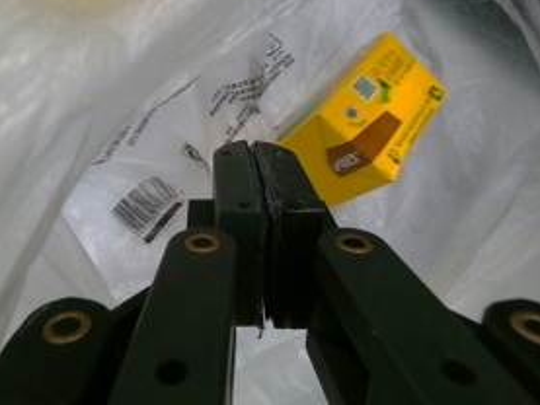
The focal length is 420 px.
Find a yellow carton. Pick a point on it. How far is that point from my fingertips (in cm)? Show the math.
Where the fingertips would meet: pixel (246, 179), depth ≈ 11.2 cm
Yellow carton: pixel (365, 121), depth ≈ 16.8 cm
Ahead = object depth − fingertip depth = 16.8 − 11.2 = 5.6 cm
Right of the fingertips ≈ 5.2 cm
Down from the fingertips ≈ -2.2 cm
Distance = √(ahead² + right² + down²) = √(5.6² + 5.2² + (-2.2)²) = 8.0 cm
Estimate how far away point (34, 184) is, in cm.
22.9
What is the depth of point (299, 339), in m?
0.24
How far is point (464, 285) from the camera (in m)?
0.29
